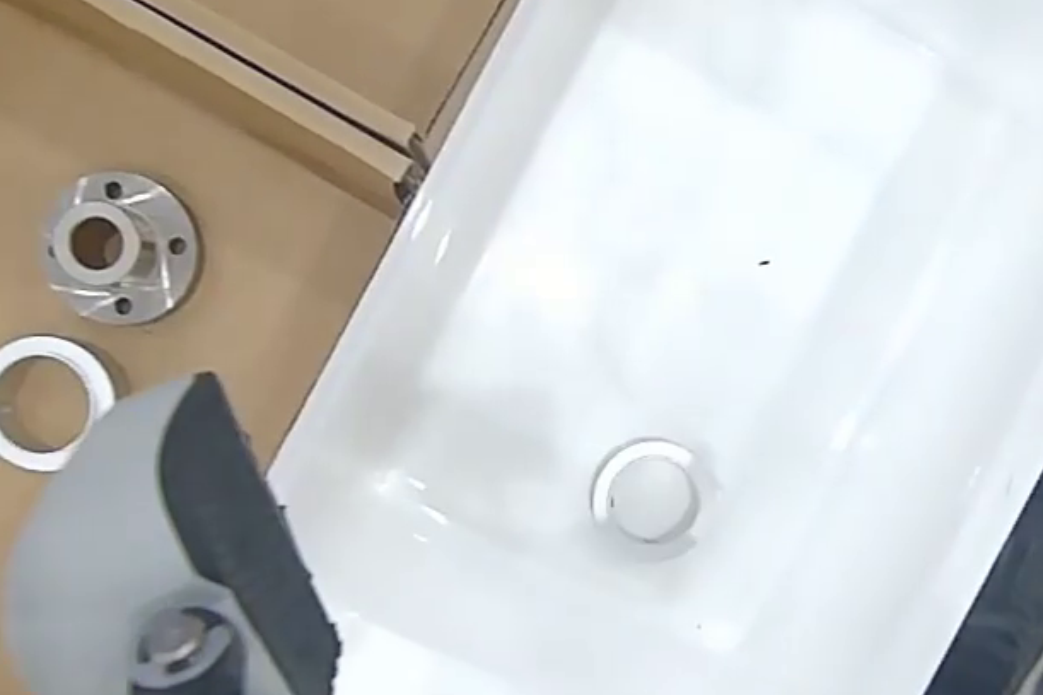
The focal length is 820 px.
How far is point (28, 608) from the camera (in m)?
0.08
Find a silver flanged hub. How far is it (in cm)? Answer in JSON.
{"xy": [122, 251], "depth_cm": 29.2}
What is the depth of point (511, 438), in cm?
32.9
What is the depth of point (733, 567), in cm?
34.9
